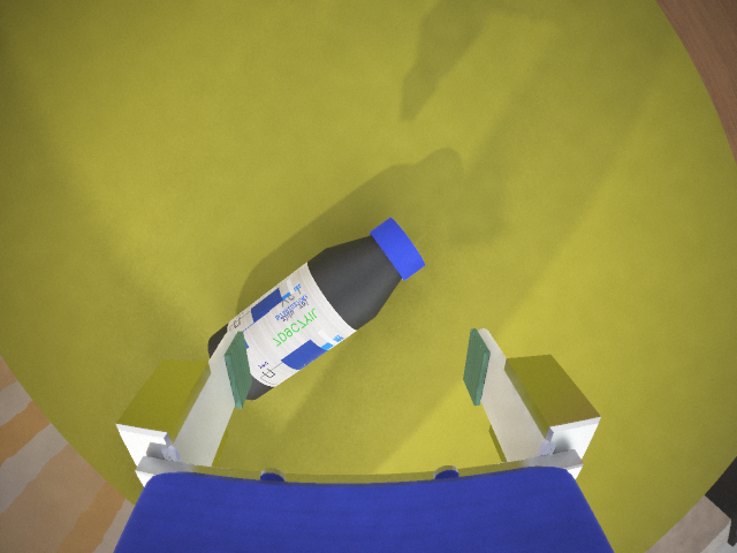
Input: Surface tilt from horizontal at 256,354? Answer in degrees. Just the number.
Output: 8
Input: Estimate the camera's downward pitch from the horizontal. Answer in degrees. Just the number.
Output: 78
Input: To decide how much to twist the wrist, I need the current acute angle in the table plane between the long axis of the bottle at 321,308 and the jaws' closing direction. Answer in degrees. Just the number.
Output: 36
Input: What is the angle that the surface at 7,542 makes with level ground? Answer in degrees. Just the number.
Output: 90
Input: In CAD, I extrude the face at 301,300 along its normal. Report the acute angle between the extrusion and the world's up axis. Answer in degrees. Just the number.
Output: 30
